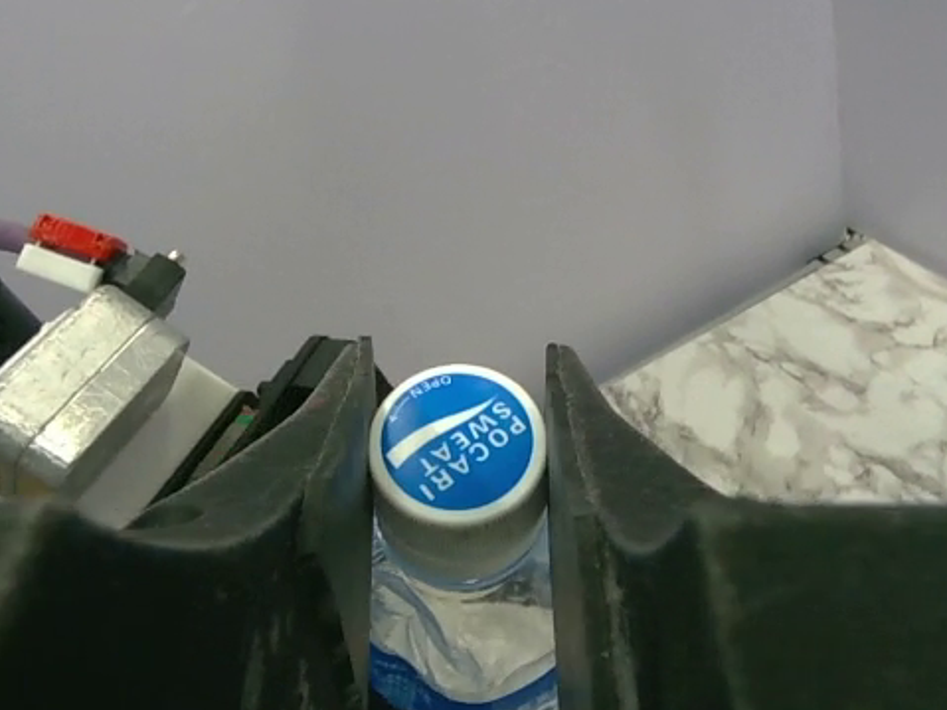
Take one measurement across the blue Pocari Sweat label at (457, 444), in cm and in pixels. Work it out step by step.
Real size ≈ 2.1 cm
Endpoints: (457, 374), (457, 509)
Apparent size = 509 - 374 = 135 px
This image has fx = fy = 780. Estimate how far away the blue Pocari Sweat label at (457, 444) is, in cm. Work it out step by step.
Depth = focal length × real size / apparent size = 780 × 2.1 / 135 = 12.1 cm
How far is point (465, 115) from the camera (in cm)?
67.2
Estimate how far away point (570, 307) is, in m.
0.820
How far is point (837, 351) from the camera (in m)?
0.787
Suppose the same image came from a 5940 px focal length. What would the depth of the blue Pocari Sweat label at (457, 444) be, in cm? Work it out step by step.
Depth = focal length × real size / apparent size = 5940 × 2.1 / 135 = 92.4 cm
